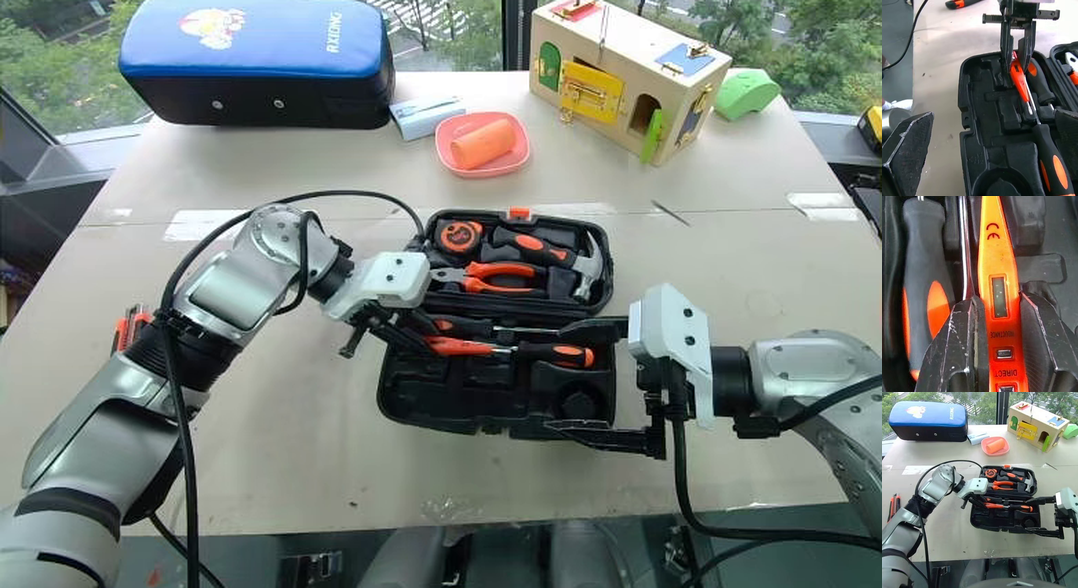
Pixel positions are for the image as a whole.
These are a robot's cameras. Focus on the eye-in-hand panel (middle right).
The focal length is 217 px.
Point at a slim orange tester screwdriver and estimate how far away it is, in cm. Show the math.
Position in the image: (998, 292)
Opposite edges: (979, 287), (1017, 283)
Apparent span = √((1017 - 979)² + (287 - 283)²) = 38 px
Real span ≈ 1.7 cm
Distance = focal length × real span / apparent span = 217 × 1.7 / 38 = 9.7 cm
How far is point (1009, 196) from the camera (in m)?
0.117
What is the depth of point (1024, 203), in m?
0.115
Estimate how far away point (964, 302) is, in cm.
8.9
